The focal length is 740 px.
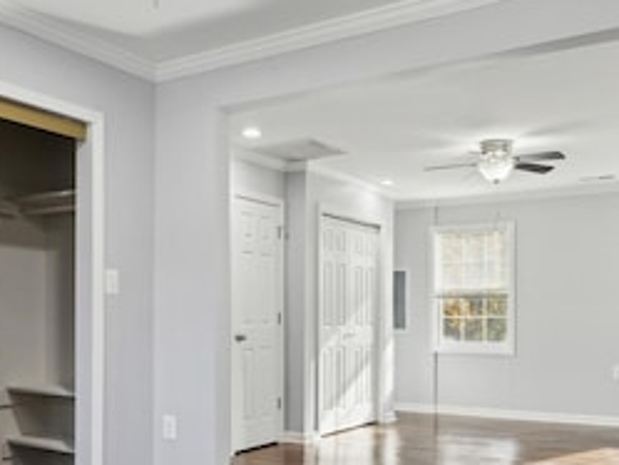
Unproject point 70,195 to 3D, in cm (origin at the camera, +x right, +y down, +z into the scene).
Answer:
(-125, -18, 398)

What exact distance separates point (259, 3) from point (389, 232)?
5139 mm

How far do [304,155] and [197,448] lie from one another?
322 centimetres

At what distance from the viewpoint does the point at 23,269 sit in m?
3.82

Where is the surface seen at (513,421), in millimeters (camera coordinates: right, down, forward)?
(2182, 2030, 7726)

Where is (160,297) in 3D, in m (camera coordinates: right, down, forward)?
(-0.83, 0.37, 4.16)

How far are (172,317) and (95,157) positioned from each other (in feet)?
3.05

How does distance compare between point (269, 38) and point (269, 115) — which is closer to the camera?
point (269, 38)

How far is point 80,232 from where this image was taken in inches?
152

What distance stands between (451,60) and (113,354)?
2.21 metres

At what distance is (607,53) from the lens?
392 centimetres

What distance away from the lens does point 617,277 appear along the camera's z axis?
24.9ft

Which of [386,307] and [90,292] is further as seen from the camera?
[386,307]

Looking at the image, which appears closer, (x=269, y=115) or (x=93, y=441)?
(x=93, y=441)

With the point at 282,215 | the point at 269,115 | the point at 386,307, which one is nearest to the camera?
the point at 269,115

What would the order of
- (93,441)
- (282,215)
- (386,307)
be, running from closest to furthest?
(93,441) → (282,215) → (386,307)

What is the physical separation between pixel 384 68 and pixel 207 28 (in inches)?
35.3

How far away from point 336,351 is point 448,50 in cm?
436

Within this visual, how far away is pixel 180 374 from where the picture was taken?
4.03 metres

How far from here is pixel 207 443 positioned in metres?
3.88

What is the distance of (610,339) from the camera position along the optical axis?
756 centimetres

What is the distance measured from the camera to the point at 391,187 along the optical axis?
7951mm

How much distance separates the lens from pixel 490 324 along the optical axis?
8.22 m
